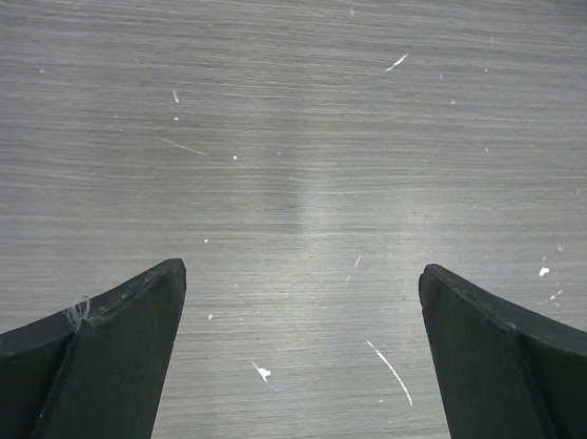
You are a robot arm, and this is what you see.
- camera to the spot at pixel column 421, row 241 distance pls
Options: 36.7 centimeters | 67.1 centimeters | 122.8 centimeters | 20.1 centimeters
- 36.7 centimeters
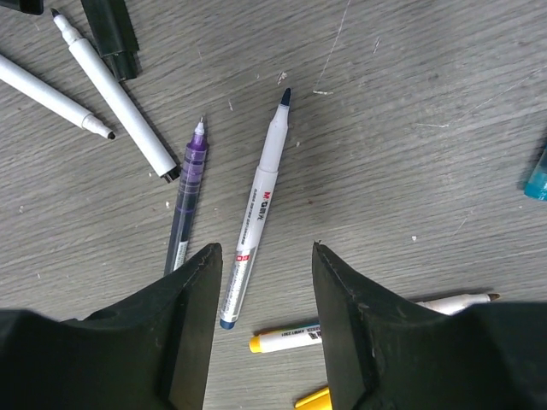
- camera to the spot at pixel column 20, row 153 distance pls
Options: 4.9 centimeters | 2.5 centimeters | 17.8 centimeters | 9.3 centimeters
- 17.8 centimeters
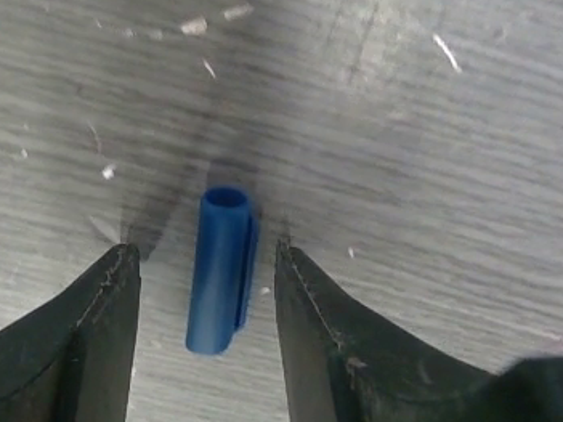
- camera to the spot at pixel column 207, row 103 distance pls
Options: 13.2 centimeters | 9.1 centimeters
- 13.2 centimeters
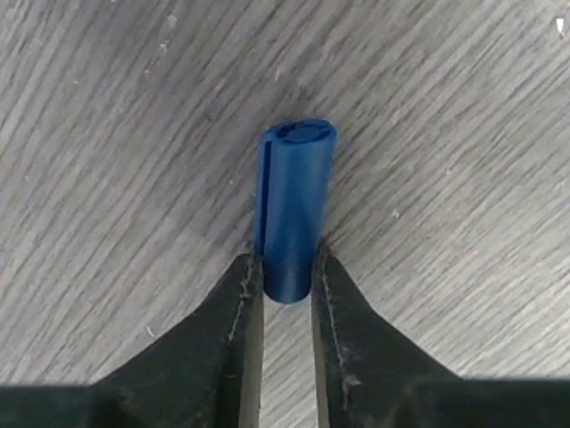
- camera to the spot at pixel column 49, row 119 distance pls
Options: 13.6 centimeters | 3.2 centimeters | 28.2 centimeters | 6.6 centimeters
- 13.6 centimeters
